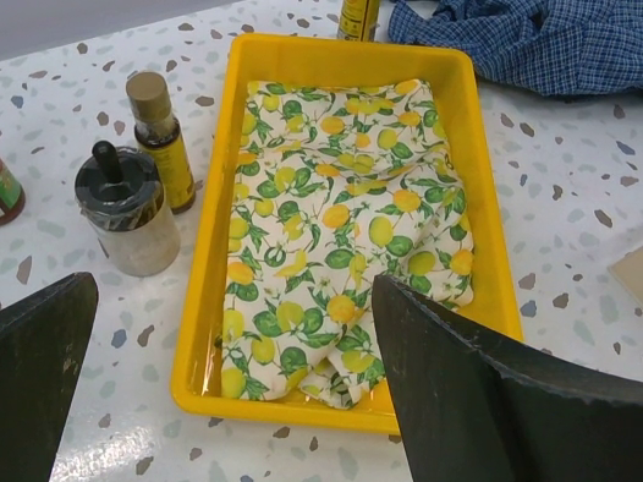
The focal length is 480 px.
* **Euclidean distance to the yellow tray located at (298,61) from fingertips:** 405 mm.
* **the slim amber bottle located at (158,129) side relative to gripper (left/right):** Left.
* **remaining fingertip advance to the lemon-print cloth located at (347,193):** 195 mm.
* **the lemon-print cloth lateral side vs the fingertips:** Right.
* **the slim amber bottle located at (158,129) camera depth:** 360 mm.
